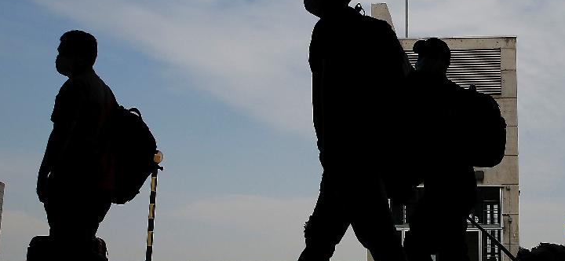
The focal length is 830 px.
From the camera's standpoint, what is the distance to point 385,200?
351cm

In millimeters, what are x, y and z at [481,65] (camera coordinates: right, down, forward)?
(10209, -3324, 42200)

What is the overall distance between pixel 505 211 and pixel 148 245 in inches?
1010

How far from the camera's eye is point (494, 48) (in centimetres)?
4231

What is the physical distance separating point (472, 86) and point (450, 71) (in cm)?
3893

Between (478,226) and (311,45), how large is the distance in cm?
195

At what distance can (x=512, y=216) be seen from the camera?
3786cm

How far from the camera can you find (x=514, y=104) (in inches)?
1628

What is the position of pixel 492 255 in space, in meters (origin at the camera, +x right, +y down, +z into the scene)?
(9.03, 5.38, 35.26)

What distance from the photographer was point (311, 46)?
3678 mm

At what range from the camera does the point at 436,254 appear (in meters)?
4.62

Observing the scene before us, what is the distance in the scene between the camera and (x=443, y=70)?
4.76 meters

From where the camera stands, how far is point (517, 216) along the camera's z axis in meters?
38.0

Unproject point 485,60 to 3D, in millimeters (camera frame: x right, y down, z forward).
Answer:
(10433, -3614, 42290)

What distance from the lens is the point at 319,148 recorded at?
3592mm
